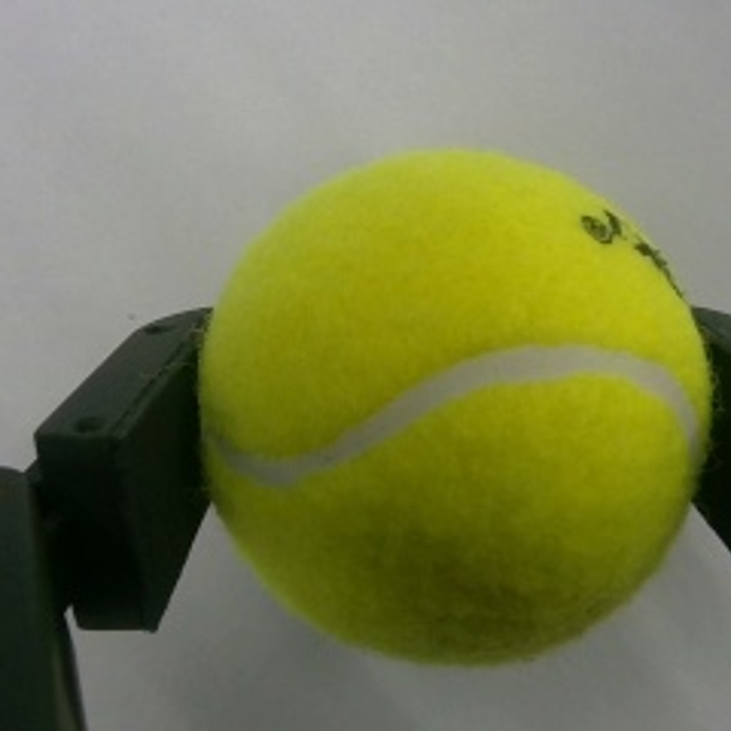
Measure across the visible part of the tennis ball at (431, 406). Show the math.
Real span: about 6.0 cm
Edges: (202, 406), (708, 406)
Span in the image = 708 - 202 = 506 px
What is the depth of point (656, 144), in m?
0.128
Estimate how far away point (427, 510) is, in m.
0.066
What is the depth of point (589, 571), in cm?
7.0
